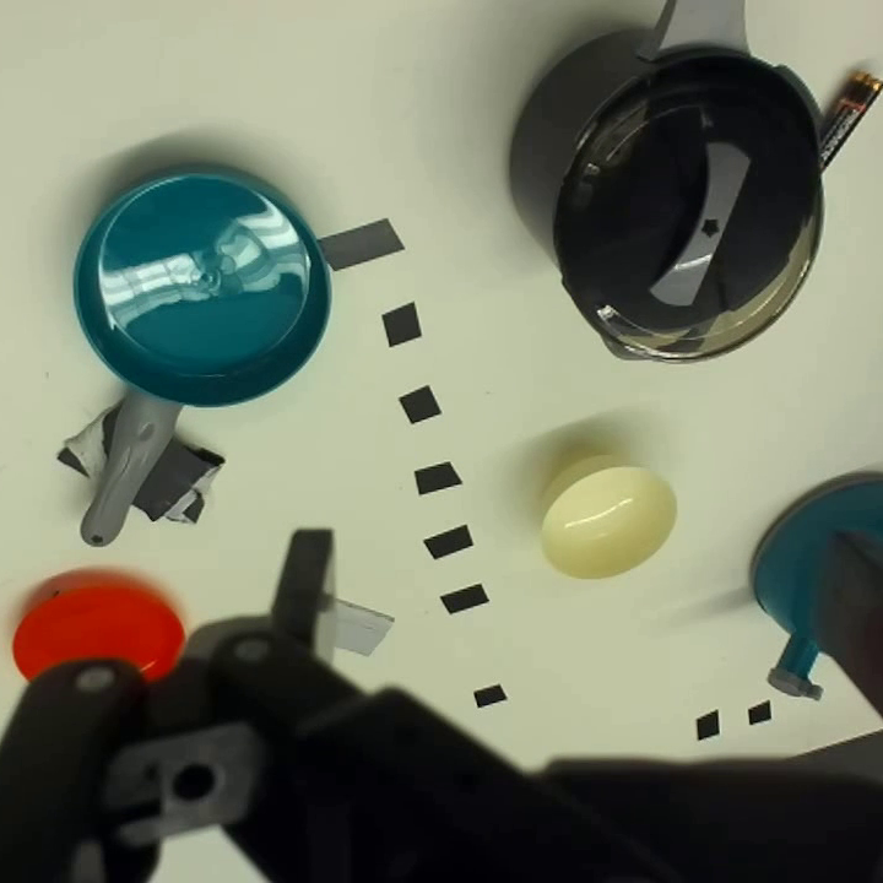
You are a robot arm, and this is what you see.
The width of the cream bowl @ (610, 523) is 0.076 m.
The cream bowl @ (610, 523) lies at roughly 0.527 m from the camera.
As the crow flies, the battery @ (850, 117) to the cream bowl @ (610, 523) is 0.242 m.
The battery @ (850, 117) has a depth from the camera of 0.429 m.
